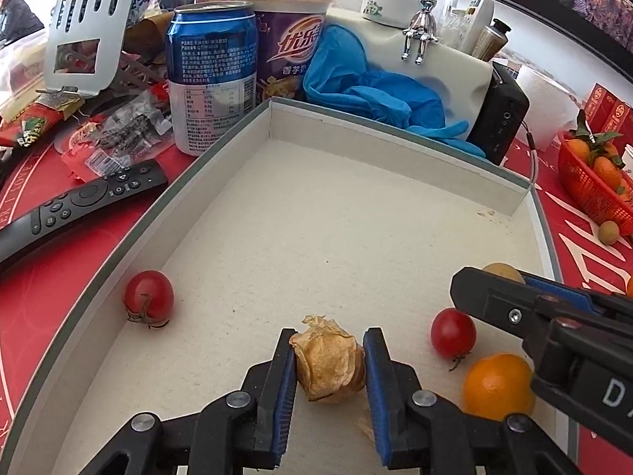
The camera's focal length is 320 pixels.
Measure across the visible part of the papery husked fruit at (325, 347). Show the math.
Real size: about 3.2 cm
Edge pixels: (318, 315), (339, 400)
Size in pixels = sqrt((339 - 318)^2 + (400 - 315)^2) = 88 px
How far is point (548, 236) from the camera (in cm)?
16.6
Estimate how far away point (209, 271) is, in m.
0.15
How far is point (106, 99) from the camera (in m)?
0.24
